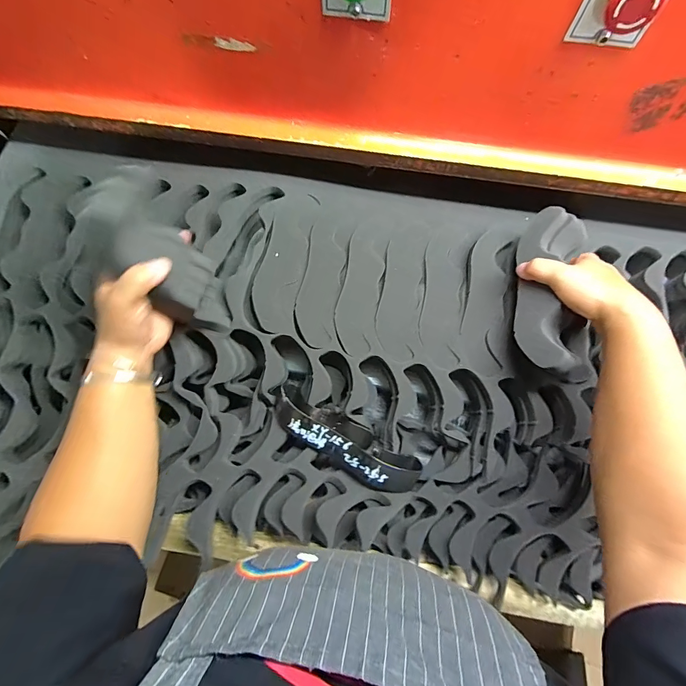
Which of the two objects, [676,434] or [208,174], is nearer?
[676,434]

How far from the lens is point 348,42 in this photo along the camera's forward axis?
1.150ft

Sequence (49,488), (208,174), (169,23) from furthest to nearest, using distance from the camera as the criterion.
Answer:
1. (208,174)
2. (169,23)
3. (49,488)

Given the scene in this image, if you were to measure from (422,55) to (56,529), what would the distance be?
54.7cm

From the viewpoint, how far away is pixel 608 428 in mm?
320

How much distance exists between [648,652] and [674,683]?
0.72 inches

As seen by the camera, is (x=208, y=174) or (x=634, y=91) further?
(x=208, y=174)

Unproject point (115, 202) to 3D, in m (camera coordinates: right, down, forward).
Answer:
(-0.186, -0.114, 0.297)

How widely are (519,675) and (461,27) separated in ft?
1.60

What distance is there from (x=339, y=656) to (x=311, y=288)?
356 millimetres

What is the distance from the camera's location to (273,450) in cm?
44.3

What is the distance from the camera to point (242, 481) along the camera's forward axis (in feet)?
1.41

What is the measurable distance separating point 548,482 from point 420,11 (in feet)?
1.60

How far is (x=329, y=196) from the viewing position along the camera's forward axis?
50.0 centimetres

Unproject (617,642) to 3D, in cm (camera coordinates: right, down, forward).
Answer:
(18.0, 19.6, 23.7)

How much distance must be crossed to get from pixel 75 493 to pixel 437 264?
0.46 metres

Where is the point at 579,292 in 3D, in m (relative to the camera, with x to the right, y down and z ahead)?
(0.240, -0.051, 0.368)

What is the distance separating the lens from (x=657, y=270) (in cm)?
48.0

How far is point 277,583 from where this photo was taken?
256mm

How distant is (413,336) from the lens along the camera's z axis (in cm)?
45.1

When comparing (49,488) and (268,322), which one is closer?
(49,488)

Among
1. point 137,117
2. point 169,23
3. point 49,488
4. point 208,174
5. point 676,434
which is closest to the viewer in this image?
point 676,434

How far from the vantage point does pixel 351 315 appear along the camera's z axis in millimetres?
457
